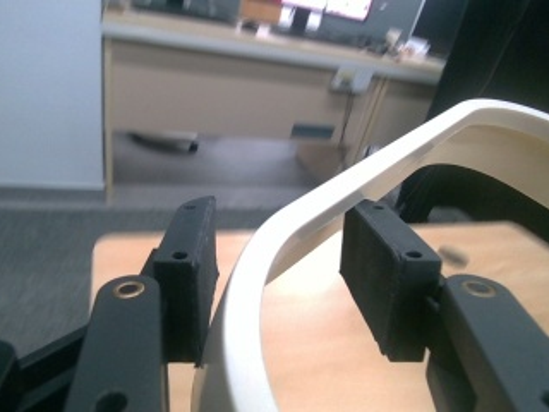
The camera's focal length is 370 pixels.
the point at <374, 148> depth estimate (m): 1.84
measured depth of the point at <205, 60> (m): 1.36
lens-to-point at <340, 24> distance (m): 1.88
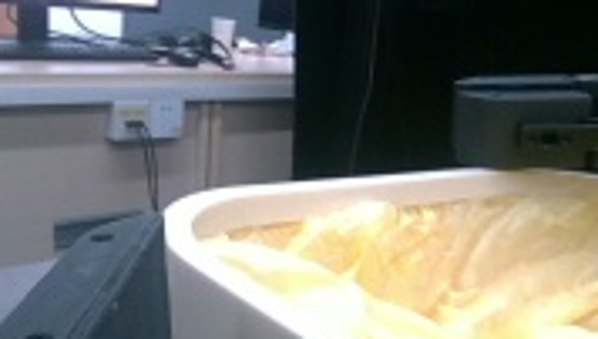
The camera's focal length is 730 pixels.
the point at <206, 323> depth estimate (m): 0.12
measured depth of the point at <596, 48> (m): 1.30
lens-to-point at <82, 25> distance (m): 1.93
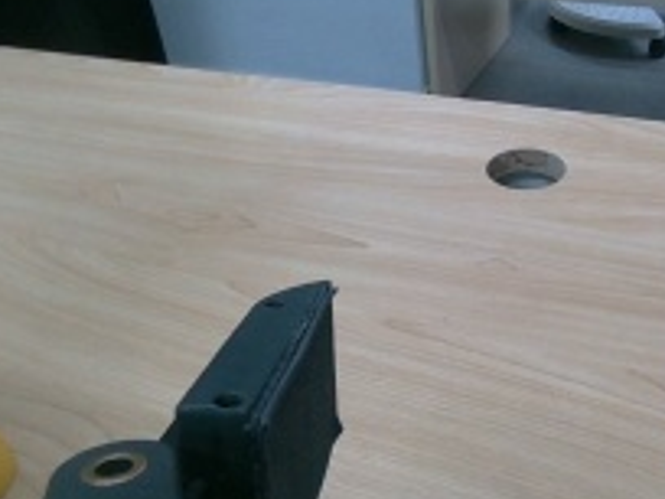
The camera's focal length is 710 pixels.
the point at <321, 122> depth estimate (m): 0.52
measured depth of the point at <76, 334> (m): 0.37
lens-to-point at <327, 203> distance (m): 0.43
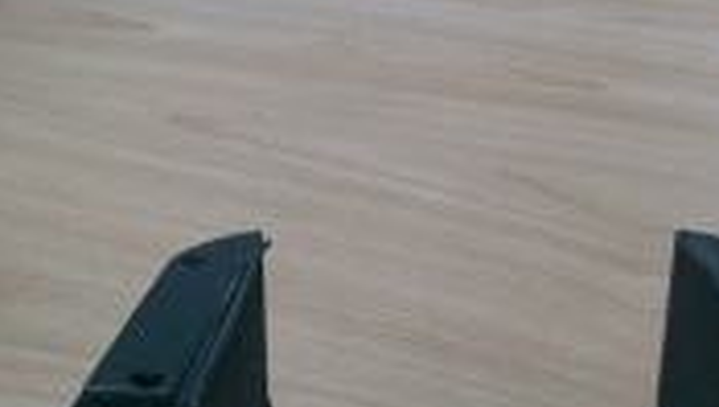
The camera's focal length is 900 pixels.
the point at <593, 14> depth estimate (m): 0.35
measured depth of the point at <117, 2> (m): 0.38
lens-to-point at <540, 265> distance (m): 0.26
